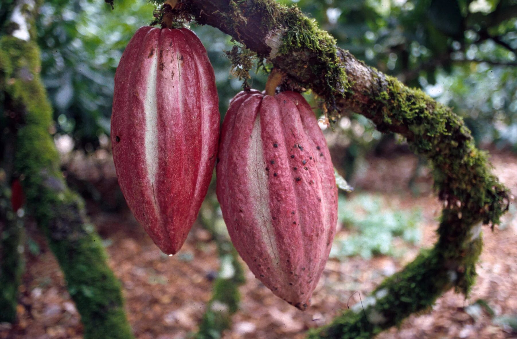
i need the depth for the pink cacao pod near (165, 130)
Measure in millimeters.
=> 380 millimeters
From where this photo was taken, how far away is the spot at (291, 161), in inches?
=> 15.9 inches
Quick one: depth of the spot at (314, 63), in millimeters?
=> 419 millimeters
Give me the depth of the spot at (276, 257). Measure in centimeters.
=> 40.7 centimeters
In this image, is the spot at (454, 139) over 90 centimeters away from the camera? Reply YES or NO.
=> NO
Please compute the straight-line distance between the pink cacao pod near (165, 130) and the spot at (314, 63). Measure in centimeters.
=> 14.5 centimeters
